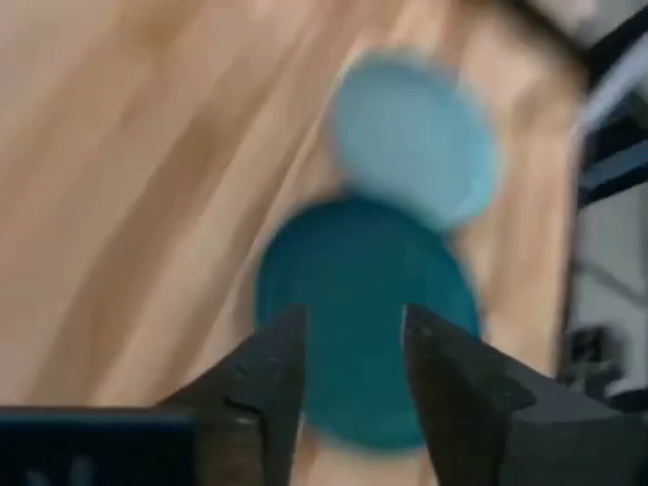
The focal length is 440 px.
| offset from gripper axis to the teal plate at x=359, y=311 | 2.1 centimeters right, then 12.0 centimeters down |
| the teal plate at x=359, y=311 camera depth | 36.6 centimeters |
